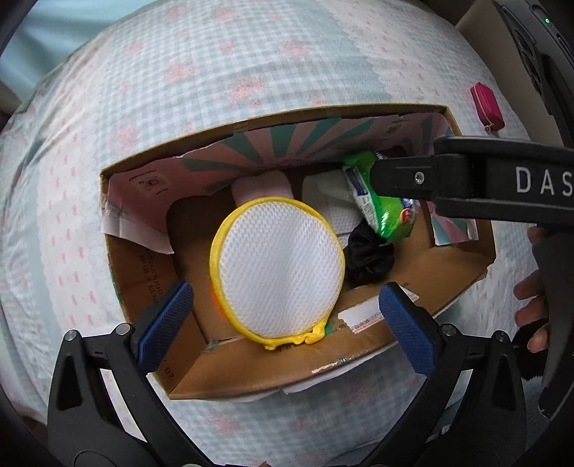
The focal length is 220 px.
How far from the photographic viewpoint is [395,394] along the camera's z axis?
21.0cm

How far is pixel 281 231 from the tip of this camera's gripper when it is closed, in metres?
0.04

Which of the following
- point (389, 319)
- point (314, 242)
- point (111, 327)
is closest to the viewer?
point (389, 319)

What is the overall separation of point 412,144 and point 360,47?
0.676 feet

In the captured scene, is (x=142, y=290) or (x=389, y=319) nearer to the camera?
(x=389, y=319)

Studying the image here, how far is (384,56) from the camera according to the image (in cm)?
27.7

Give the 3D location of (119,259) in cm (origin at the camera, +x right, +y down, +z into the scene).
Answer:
(-11.7, 2.7, 11.9)

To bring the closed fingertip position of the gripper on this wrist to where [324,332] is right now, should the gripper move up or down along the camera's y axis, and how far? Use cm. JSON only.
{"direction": "down", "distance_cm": 5.3}

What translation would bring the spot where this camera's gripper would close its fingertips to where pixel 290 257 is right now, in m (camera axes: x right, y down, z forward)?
(0.002, -0.008, 0.025)

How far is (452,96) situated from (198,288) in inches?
20.55

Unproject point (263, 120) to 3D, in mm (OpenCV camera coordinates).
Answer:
(-16, -67, 138)

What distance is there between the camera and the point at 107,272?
0.20 metres

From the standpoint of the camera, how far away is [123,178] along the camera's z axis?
0.13 metres

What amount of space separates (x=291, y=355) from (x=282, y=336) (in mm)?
17

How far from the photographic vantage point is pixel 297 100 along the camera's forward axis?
24.8 centimetres

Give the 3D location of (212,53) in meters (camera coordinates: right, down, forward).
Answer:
(-0.111, -0.246, 0.245)

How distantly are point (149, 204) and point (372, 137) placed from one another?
21.8cm

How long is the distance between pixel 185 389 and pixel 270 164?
8.02 inches

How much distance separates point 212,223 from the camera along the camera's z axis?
21.5 centimetres

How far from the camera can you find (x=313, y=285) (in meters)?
0.16

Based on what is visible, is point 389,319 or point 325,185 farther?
point 325,185

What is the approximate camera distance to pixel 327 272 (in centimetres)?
16.7

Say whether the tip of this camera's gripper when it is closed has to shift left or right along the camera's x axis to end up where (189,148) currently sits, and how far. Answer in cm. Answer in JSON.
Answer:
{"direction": "left", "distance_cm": 6.7}

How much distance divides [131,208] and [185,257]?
0.08 m

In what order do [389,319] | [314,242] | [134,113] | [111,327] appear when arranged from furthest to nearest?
[134,113], [111,327], [314,242], [389,319]

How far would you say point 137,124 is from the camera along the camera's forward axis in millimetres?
223

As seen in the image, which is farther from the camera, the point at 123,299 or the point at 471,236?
the point at 471,236
